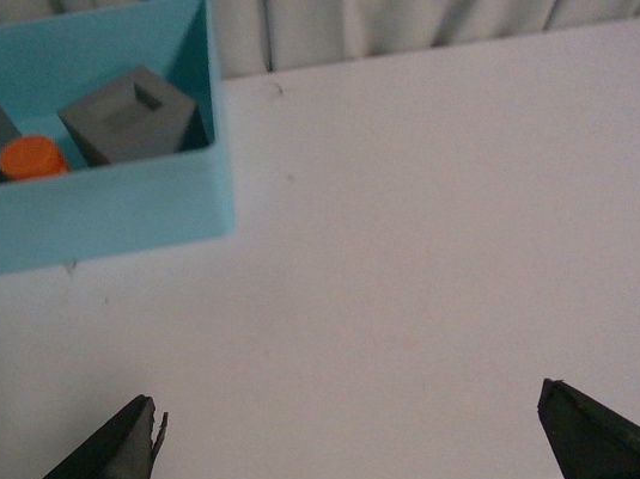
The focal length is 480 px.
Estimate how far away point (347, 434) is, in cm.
32.3
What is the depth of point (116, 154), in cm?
37.8
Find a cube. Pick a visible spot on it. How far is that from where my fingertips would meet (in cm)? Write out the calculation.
Where the fingertips would meet: pixel (326, 399), depth ≈ 10.0 cm
Cube: pixel (138, 116), depth ≈ 40.6 cm
Ahead = object depth − fingertip depth = 40.6 − 10.0 = 30.6 cm
Right of the fingertips ≈ -13.7 cm
Down from the fingertips ≈ -17.4 cm
Total distance = √(ahead² + right² + down²) = √(30.6² + (-13.7)² + (-17.4)²) = 37.8 cm
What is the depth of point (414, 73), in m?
0.520
